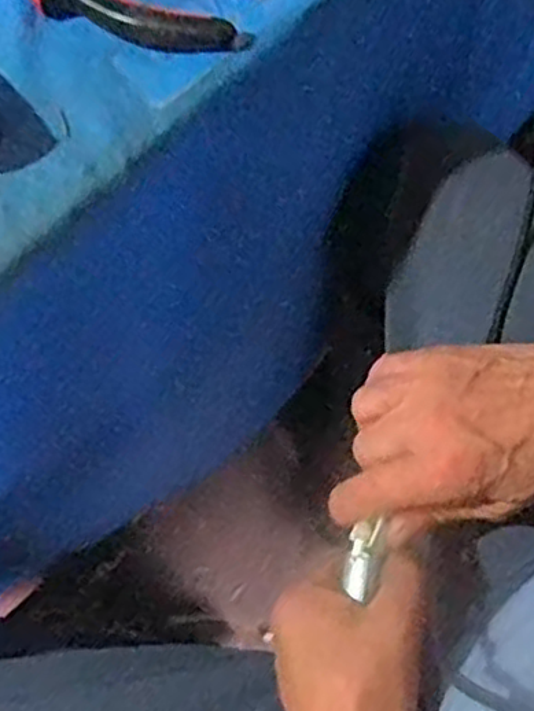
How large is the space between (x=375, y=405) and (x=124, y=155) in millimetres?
166

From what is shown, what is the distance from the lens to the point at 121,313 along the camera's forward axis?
0.61 meters

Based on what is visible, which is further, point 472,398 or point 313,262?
point 313,262

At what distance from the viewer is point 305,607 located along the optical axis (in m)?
0.40

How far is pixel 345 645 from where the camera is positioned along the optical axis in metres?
0.38

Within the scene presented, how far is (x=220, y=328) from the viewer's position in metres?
0.66

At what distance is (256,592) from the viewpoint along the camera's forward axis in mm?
980

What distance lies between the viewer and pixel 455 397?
15.21 inches

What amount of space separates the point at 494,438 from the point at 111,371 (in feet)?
1.08

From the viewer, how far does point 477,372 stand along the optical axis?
39.5 cm

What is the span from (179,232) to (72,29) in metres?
0.20

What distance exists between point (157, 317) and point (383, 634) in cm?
32.0

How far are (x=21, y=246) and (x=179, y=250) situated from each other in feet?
0.74

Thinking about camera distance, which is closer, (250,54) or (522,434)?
(522,434)

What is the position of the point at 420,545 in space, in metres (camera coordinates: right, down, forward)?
(0.078, 0.096, 0.433)

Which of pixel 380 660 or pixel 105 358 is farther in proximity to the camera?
pixel 105 358

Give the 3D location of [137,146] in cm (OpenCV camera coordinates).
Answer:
(-6.0, -9.8, 41.0)

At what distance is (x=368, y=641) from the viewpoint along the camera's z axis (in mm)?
374

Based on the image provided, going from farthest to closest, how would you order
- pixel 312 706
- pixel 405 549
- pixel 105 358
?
pixel 105 358, pixel 405 549, pixel 312 706

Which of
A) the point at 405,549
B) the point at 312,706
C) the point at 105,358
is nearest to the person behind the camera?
the point at 312,706

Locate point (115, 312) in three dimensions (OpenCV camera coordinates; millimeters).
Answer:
(-104, -30, 609)

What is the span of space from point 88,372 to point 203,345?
9.0 cm

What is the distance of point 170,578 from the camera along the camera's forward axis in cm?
97.9
